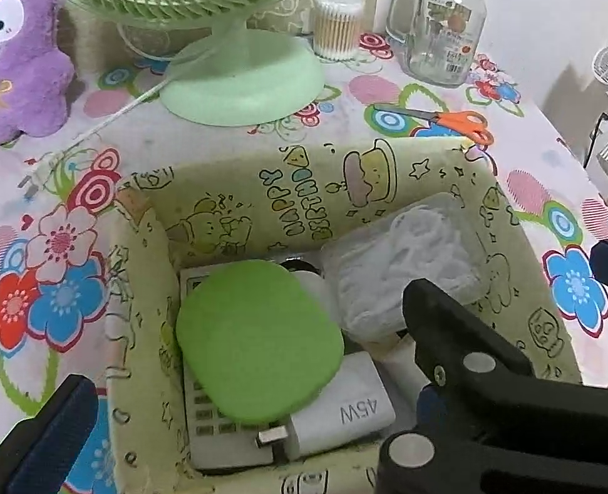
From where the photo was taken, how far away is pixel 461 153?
20.3cm

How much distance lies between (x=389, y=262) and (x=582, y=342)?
19.3 cm

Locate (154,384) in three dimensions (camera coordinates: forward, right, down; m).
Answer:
(0.147, -0.063, 0.058)

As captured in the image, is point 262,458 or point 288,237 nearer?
point 262,458

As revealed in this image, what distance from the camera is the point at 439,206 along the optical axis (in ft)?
0.708

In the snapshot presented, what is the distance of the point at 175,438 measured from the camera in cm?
15.4

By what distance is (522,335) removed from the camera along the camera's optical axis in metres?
0.167

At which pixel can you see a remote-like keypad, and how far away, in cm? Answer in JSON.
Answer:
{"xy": [216, 432], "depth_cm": 17.7}

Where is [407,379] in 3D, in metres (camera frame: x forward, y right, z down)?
(0.192, 0.057, 0.070)

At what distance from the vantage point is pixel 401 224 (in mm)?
207

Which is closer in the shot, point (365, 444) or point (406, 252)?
point (365, 444)

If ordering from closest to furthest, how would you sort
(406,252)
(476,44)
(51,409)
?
(51,409), (406,252), (476,44)

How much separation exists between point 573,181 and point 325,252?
0.997 feet

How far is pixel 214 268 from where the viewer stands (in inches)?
8.96

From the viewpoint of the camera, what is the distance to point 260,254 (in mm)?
241

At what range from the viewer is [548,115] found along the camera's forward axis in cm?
69.5

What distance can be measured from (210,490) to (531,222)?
12.55 inches

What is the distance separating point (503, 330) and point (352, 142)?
12.6 cm
